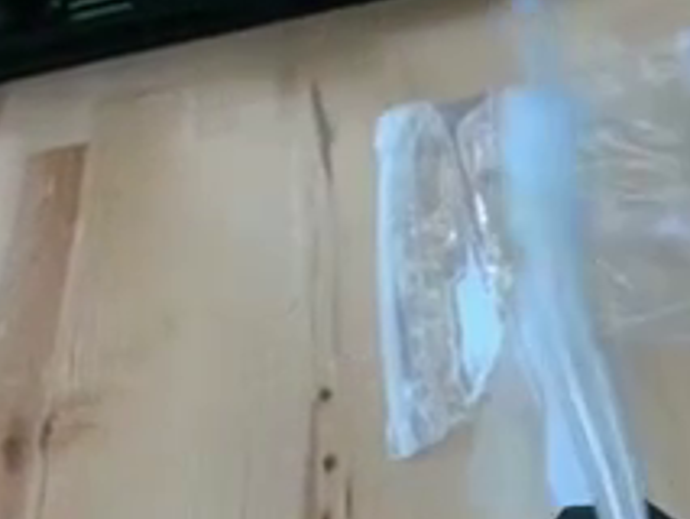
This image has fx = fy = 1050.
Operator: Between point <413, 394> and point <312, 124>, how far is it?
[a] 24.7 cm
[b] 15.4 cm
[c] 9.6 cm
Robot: [b]
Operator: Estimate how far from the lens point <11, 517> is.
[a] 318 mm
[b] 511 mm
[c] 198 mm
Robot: [a]
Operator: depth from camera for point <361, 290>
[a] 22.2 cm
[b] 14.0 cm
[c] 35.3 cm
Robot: [c]
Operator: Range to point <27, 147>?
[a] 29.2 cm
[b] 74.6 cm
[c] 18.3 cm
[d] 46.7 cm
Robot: [d]
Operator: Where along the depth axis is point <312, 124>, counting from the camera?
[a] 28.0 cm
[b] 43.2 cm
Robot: [b]
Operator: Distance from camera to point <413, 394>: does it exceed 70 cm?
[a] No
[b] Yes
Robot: [a]
